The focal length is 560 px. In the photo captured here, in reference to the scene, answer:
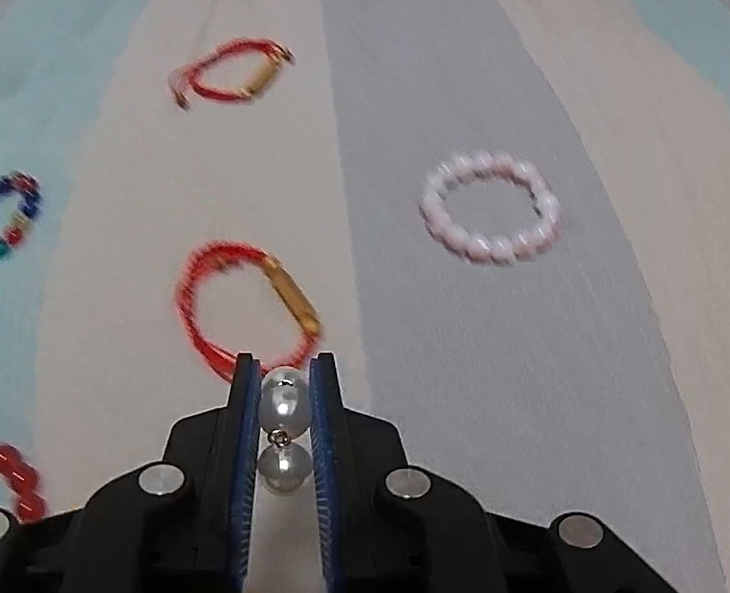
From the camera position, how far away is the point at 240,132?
30.3 cm

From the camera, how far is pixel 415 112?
320 mm

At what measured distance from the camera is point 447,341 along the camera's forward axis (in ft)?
0.81

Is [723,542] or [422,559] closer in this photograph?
[422,559]

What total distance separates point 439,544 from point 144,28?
42.2 centimetres

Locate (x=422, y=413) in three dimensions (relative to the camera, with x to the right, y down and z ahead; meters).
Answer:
(0.024, 0.048, 0.229)

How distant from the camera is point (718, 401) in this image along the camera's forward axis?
0.24m

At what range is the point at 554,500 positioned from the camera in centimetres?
21.3

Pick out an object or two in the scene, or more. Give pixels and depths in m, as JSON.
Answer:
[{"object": "sheet", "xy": [640, 372], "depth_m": 0.243}]

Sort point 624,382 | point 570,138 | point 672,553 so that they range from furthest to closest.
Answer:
point 570,138
point 624,382
point 672,553

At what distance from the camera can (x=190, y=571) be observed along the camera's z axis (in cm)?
6.2

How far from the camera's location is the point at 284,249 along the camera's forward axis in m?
0.26

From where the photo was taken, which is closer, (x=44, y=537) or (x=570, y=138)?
(x=44, y=537)

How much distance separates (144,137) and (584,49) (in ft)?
1.07

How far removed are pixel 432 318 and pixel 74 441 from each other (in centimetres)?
16.6

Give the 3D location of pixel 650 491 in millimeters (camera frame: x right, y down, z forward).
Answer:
(127, 88, 215)

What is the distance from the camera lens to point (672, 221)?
29.0 cm

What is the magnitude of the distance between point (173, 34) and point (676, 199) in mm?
364
